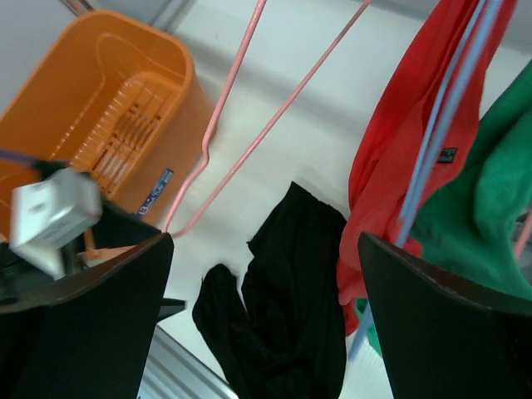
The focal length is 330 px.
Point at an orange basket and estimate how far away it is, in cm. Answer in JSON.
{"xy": [115, 104], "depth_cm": 65.9}
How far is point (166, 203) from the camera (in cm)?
57.2
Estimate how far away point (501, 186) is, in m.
0.279
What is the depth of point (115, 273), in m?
0.097
